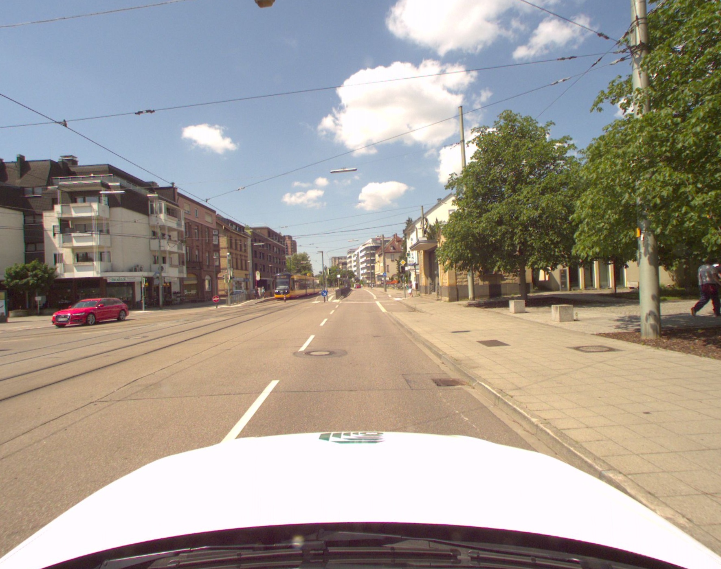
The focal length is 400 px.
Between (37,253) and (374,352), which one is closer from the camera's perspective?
(374,352)

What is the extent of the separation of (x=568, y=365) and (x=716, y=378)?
1.75 m

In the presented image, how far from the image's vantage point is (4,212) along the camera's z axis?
36.1 meters

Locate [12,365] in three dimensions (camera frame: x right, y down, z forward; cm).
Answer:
(-841, 193, 925)

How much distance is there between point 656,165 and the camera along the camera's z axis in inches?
320

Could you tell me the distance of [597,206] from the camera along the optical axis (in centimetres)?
1002

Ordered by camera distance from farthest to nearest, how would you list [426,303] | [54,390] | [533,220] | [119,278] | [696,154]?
[119,278] → [426,303] → [533,220] → [696,154] → [54,390]

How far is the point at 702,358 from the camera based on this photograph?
6.42 metres

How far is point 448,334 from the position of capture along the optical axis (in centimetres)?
1101

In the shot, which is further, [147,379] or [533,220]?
[533,220]

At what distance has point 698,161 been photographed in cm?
800

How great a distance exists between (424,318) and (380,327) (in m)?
2.95

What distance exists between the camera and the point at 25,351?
11747mm

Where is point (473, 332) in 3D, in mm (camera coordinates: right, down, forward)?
(3141, 1312, 11121)

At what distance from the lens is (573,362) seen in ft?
22.0

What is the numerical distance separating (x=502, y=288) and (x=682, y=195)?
19.6 meters

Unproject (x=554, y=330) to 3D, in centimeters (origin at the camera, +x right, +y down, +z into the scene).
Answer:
(517, 122, 1078)

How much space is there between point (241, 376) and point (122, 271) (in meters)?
37.8

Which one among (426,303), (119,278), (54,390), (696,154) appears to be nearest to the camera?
(54,390)

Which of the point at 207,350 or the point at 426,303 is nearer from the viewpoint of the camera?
the point at 207,350

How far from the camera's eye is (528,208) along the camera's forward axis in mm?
17277

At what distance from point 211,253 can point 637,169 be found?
60808mm

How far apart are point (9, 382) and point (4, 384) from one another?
0.15 metres
